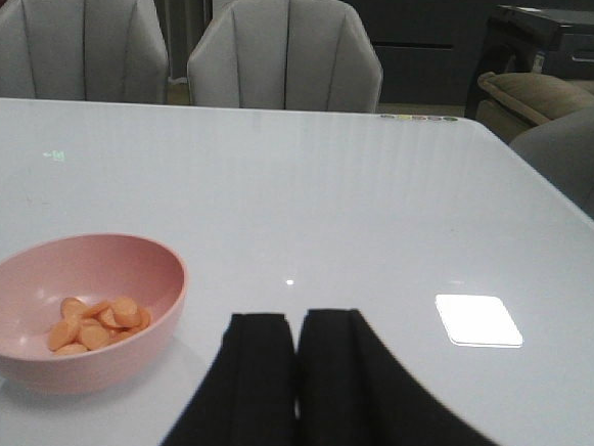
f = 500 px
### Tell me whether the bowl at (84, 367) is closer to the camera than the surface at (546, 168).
yes

